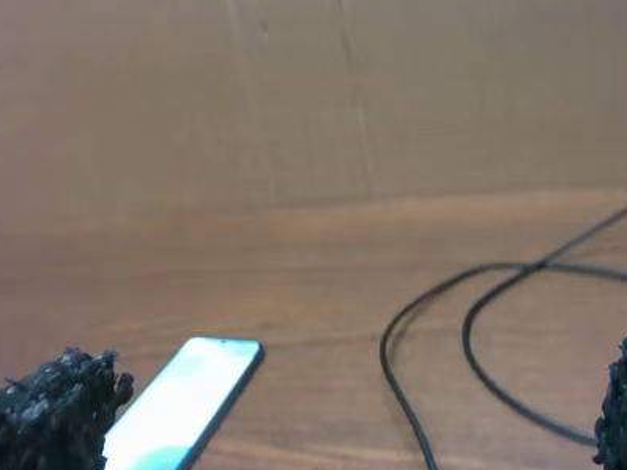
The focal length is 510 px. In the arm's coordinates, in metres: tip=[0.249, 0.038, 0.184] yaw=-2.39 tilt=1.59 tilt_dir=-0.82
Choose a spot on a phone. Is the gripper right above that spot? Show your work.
Phone: at (181, 390)
Spot straight below the gripper: below the image
Error right in the image: about -0.173 m
Error up in the image: about 0.219 m
Image right, in the arm's axes = (cos(yaw), sin(yaw)) = (cos(-2.39), sin(-2.39)) = (-0.731, -0.683)
Image up, in the arm's axes = (-sin(yaw), cos(yaw)) = (0.683, -0.731)
Move = error right * image right + error up * image up = -0.173 * (-0.731, -0.683) + 0.219 * (0.683, -0.731) = (0.276, -0.042) m
Goal = tip + move = (0.249, 0.038) + (0.276, -0.042) = (0.525, -0.004) m
Length of the move = sqrt(0.276^2 + (-0.042)^2) = 0.279 m
Lined up (within 0.02 m)? 0.279 >= 0.02, so no
